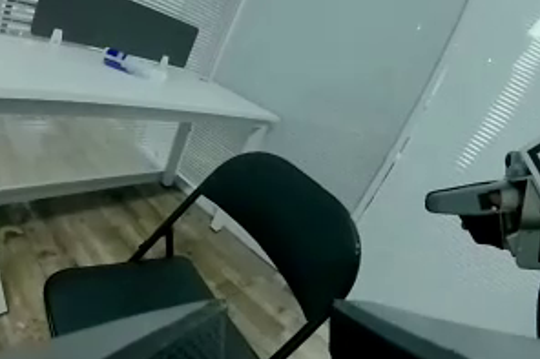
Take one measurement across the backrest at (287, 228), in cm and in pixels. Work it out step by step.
Physical span ≈ 17.6 cm
Opposite edges: (264, 249), (327, 193)
Apparent span = √((327 − 264)² + (249 − 193)²) = 84 px
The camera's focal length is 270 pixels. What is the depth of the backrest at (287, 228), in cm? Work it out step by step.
Depth = focal length × physical span / apparent span = 270 × 17.6 / 84 = 56.6 cm
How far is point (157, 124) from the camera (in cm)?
155.6
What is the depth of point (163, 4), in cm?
113.7
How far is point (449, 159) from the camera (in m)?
1.049
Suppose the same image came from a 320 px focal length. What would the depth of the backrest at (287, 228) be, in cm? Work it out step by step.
Depth = focal length × physical span / apparent span = 320 × 17.6 / 84 = 67.0 cm
